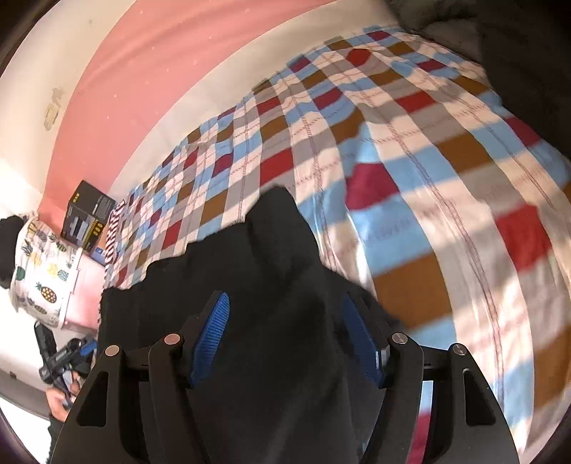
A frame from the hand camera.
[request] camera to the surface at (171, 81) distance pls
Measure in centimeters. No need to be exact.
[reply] 56
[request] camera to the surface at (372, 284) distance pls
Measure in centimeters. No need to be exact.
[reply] 21
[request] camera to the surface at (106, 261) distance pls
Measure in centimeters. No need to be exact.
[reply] 79
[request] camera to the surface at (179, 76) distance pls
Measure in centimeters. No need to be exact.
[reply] 55
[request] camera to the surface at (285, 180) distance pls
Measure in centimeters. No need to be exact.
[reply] 36
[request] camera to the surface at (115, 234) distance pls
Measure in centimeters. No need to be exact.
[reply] 81
